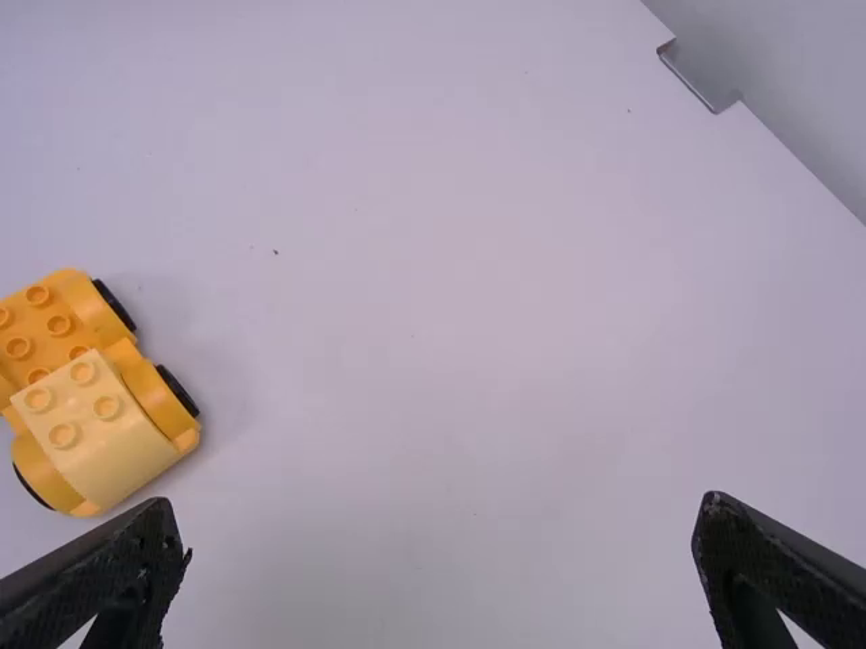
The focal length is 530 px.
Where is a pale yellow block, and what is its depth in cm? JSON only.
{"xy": [85, 419], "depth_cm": 18.7}
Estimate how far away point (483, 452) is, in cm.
25.1
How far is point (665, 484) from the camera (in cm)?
26.4
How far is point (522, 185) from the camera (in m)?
0.31
